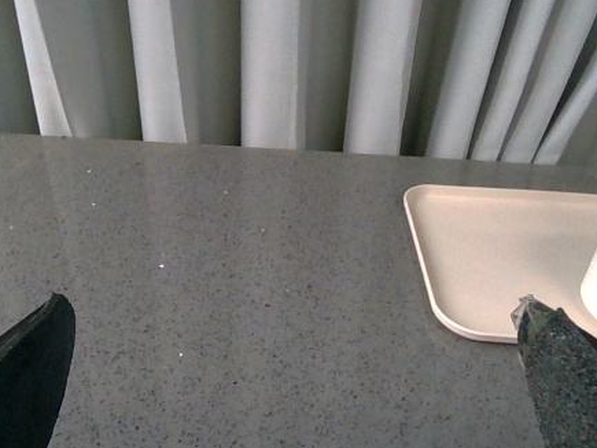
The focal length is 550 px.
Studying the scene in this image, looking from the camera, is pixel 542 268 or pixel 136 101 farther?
pixel 136 101

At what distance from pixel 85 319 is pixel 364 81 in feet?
1.364

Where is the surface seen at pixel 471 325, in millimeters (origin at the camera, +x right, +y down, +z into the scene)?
(136, 80, 454)

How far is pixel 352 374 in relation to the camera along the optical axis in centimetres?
40.2

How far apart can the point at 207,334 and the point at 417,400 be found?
15.9 cm

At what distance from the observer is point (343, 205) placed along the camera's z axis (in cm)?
59.5

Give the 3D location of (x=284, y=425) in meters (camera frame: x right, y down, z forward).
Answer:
(-0.010, 0.131, 0.363)

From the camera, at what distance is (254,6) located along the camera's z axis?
1.945ft

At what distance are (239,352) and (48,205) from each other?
0.949ft

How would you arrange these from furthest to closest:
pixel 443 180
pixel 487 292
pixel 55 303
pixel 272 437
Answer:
pixel 443 180
pixel 487 292
pixel 272 437
pixel 55 303

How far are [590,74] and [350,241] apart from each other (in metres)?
0.348

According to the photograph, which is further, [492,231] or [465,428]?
[492,231]

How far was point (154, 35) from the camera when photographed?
0.602 m

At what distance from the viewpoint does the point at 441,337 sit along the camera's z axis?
0.440m

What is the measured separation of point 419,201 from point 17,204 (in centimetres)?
43.4

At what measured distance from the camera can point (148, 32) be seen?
1.972ft

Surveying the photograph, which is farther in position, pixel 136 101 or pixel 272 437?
pixel 136 101

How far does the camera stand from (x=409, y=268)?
1.670ft

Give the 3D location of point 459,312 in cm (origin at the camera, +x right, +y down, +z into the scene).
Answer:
(13.0, 7.2, 46.5)

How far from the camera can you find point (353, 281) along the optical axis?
0.490 metres

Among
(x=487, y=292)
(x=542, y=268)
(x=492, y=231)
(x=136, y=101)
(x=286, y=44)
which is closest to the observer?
(x=487, y=292)

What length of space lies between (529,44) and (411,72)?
12.4 cm

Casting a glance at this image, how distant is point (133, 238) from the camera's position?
1.707 ft
